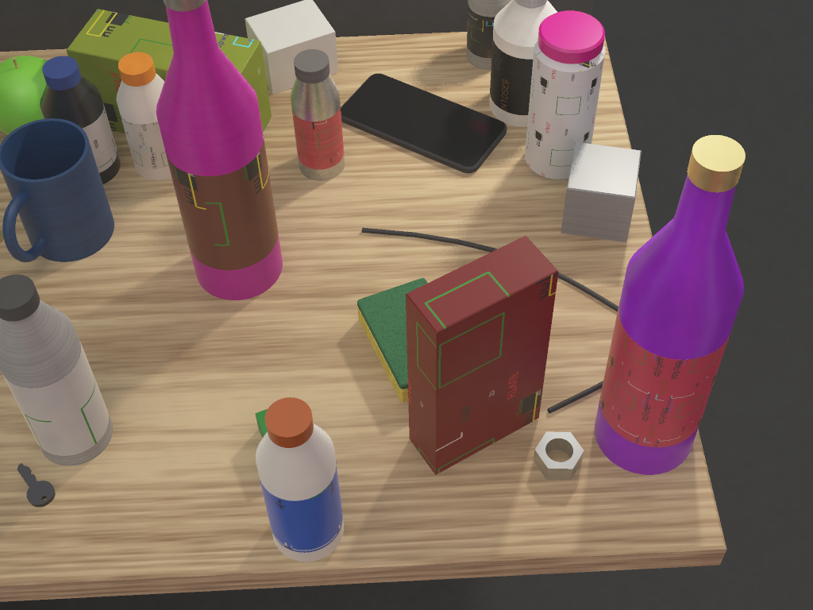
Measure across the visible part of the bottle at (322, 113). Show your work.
Actual span ≈ 4.1 cm
Endpoints: (293, 117), (339, 112)
Span in pixels = √((339 − 293)² + (117 − 112)²) = 46 px
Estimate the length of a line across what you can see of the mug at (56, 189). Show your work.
Actual span ≈ 12.4 cm
Endpoints: (54, 118), (59, 262)
Span in pixels = √((59 − 54)² + (262 − 118)²) = 144 px
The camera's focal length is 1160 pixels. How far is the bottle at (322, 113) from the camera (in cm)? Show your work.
Distance = focal length × actual span ÷ span in pixels = 1160 × 4.1 ÷ 46 = 103.4 cm
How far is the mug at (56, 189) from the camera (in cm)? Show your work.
Distance = focal length × actual span ÷ span in pixels = 1160 × 12.4 ÷ 144 = 99.9 cm
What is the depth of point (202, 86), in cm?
82.8
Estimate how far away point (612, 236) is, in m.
1.022
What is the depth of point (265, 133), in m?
1.120
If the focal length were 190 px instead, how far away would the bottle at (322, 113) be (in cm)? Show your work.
Distance = focal length × actual span ÷ span in pixels = 190 × 4.1 ÷ 46 = 16.9 cm
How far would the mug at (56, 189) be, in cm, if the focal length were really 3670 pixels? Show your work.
Distance = focal length × actual span ÷ span in pixels = 3670 × 12.4 ÷ 144 = 316.0 cm
